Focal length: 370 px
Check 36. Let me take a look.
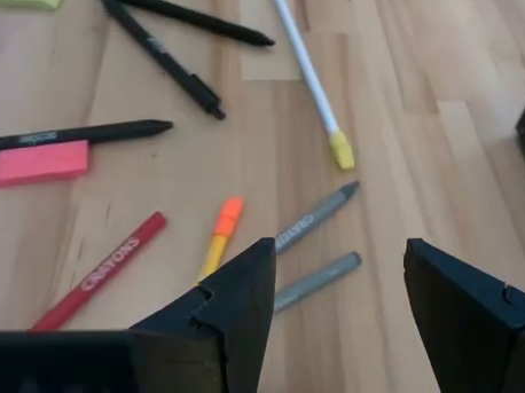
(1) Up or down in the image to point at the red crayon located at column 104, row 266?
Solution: I'd say down.
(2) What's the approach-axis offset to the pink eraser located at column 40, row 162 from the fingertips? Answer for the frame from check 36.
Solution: Around 0.099 m forward.
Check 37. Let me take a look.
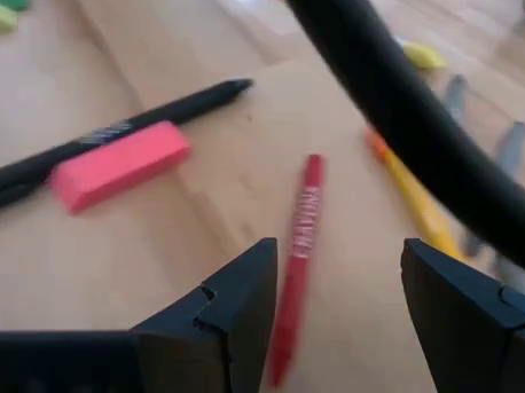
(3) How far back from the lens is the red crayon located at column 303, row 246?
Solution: I'd say 0.132 m.
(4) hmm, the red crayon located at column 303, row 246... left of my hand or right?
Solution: The answer is left.
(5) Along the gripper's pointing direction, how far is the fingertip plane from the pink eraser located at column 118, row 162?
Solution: Looks like 0.040 m.
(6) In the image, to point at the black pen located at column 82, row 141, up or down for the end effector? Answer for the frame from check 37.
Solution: In the picture, up.
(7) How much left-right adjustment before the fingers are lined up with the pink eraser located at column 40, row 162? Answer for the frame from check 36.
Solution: It's 0.158 m left.
